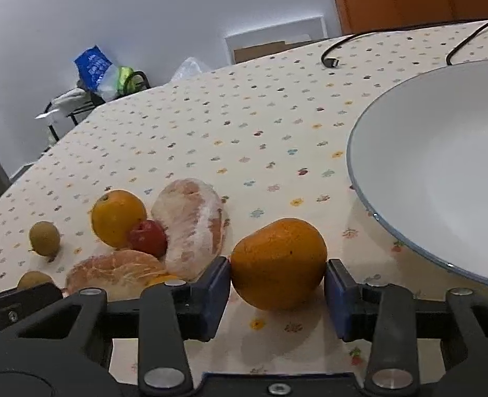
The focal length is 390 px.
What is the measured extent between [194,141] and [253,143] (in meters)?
0.067

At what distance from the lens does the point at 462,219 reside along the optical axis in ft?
0.558

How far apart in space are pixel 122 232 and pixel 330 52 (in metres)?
0.334

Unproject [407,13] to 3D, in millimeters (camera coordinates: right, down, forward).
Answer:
(249, -285, 513)

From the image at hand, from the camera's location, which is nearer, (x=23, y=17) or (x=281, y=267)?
(x=281, y=267)

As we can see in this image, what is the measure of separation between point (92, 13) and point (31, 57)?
22.10 inches

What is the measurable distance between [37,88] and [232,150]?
2277mm

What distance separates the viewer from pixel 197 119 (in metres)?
0.390

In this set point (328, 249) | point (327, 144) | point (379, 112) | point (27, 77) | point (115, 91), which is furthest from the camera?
point (27, 77)

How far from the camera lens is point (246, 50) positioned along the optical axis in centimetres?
165.1

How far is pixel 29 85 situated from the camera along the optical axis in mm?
2091

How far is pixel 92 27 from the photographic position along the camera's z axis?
1.776 metres

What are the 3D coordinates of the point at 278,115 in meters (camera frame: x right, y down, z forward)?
(0.030, -0.074, 0.340)

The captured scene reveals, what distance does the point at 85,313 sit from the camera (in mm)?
81

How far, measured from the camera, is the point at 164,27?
1.709 meters

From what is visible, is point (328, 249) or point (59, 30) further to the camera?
point (59, 30)

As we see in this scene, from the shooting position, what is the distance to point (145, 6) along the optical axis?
5.437ft
